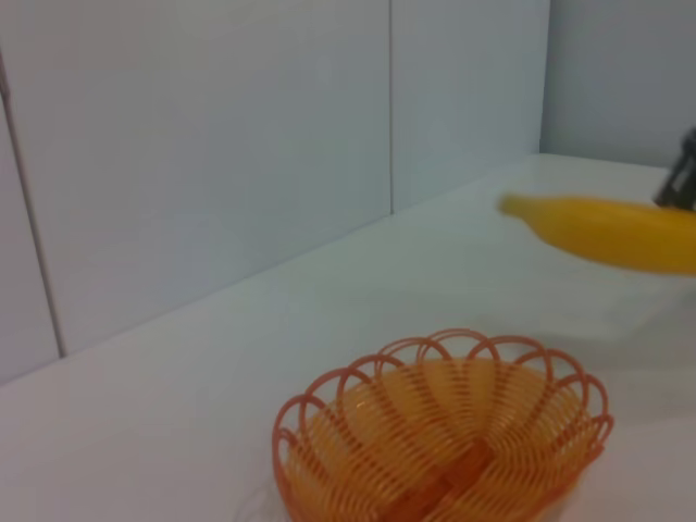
Tell me which of the spot at pixel x=228, y=353 and the spot at pixel x=481, y=131 sits nearer to the lens. Format: JSON
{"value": "spot at pixel x=228, y=353"}

How distant is the spot at pixel x=481, y=131 from the spot at pixel x=298, y=389, in millimetres? Format: JSON
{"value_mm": 517}

What is the Euclidean distance between the spot at pixel x=570, y=318 and the spot at pixel x=228, y=353, in millimetres? Format: JSON
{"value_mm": 254}

What's the camera depth reading for the spot at pixel x=97, y=37, in millimetres? Format: JSON
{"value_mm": 429}

I'd like the distance from the camera to the spot at pixel x=298, y=389. (Unit: millimetres) Format: JSON
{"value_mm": 427}

